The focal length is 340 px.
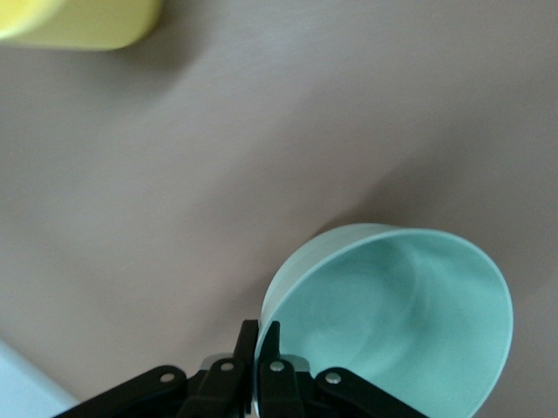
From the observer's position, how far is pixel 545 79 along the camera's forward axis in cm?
16.9

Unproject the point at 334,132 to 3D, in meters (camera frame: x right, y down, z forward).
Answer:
(0.029, -0.043, 0.183)

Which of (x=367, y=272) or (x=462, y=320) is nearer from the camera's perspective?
(x=462, y=320)

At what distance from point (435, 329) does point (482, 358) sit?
0.081ft

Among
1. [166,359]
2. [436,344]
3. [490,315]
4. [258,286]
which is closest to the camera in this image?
[490,315]

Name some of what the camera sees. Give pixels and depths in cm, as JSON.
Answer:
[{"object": "bowl", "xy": [392, 321], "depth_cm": 19.6}]

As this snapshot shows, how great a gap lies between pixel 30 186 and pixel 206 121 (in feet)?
0.390

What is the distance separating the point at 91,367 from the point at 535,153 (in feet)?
1.054

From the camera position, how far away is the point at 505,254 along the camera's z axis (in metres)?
0.200

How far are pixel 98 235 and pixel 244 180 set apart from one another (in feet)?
0.333

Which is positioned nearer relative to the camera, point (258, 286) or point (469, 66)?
point (469, 66)

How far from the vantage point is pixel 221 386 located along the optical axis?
105 millimetres

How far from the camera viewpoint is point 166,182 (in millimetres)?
198

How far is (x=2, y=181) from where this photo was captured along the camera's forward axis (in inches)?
8.06

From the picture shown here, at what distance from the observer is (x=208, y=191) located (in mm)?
199

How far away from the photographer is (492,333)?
154 millimetres

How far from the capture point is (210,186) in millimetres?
198

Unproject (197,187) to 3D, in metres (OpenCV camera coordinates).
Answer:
(-0.049, -0.015, 0.198)
